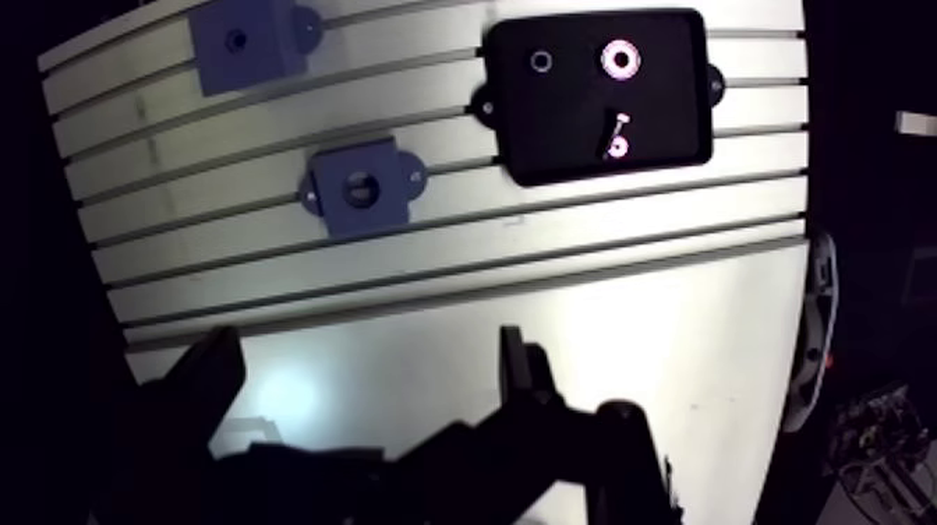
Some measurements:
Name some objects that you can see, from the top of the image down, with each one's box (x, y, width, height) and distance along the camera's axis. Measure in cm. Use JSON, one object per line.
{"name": "blue plastic block", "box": [188, 0, 134, 96], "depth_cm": 36.8}
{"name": "white ring", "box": [601, 39, 40, 42], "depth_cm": 43.5}
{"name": "blue plastic block", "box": [300, 140, 127, 97], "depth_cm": 47.9}

